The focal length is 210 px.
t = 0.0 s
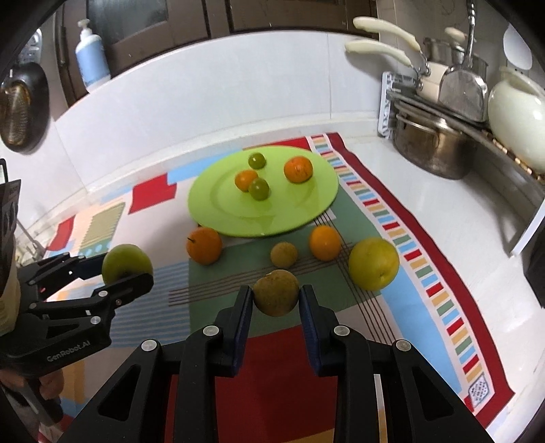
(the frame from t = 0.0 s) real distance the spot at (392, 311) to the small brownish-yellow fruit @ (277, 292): 12.9 centimetres
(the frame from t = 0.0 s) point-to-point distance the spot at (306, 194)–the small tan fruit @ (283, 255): 11.4 centimetres
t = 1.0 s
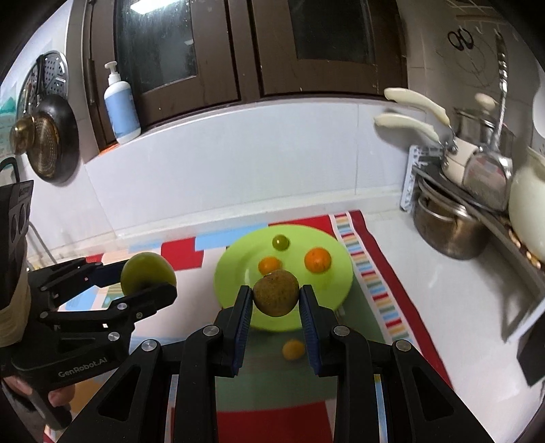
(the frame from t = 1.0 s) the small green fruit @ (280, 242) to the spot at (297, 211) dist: 9.3 centimetres
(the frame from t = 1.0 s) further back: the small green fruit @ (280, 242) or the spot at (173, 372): the small green fruit @ (280, 242)
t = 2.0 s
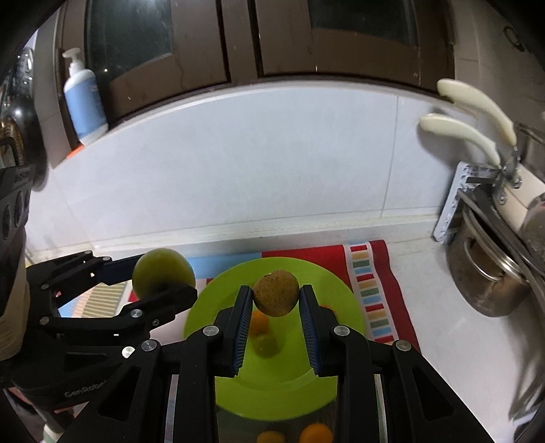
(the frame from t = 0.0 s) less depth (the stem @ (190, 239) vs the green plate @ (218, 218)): the stem
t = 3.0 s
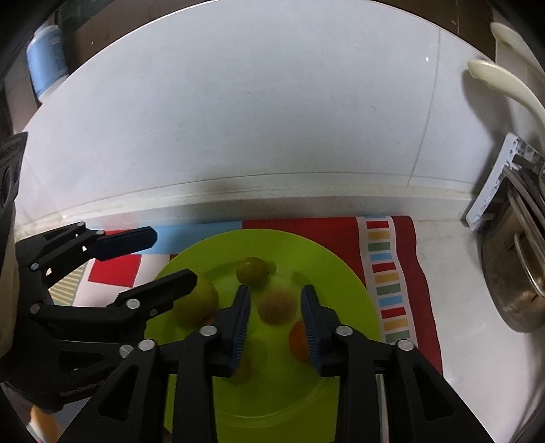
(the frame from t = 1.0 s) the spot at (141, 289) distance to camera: 13.1 centimetres
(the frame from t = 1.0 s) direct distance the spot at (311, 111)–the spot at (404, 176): 27.3 centimetres
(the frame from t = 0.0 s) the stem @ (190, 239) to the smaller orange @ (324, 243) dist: 13.7 centimetres
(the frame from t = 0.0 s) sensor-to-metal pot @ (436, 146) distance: 27.2 centimetres
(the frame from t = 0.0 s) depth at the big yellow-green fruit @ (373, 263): 16.1 centimetres
